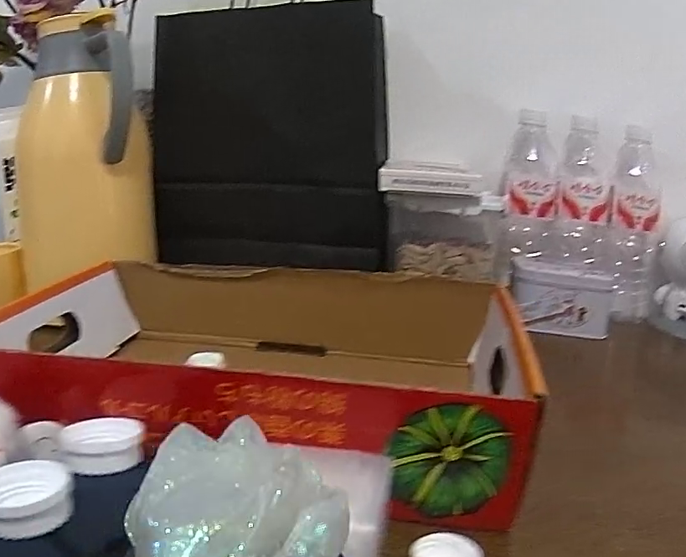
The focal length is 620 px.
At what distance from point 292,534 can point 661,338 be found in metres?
0.622

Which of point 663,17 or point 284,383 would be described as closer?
point 284,383

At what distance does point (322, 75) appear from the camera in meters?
0.615

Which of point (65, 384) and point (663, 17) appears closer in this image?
point (65, 384)

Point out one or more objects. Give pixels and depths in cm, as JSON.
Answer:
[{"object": "glittery plastic bag", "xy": [234, 525], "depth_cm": 10.8}]

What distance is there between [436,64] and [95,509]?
62.1 centimetres

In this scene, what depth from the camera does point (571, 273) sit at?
59.7 cm

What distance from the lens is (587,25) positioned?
0.652 metres

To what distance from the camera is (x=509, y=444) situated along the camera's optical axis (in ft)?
0.874

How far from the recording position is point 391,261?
0.650 metres

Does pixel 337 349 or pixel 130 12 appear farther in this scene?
pixel 130 12

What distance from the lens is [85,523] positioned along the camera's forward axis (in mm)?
217

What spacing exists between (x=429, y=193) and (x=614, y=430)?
0.282 meters

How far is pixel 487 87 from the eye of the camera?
2.272 feet

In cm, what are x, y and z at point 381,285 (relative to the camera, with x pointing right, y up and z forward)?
(3.0, -0.5, 48.5)

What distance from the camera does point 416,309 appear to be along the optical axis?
19.08 inches

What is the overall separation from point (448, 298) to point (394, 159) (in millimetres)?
295

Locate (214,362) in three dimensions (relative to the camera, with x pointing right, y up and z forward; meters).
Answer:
(-0.095, -0.062, 0.453)
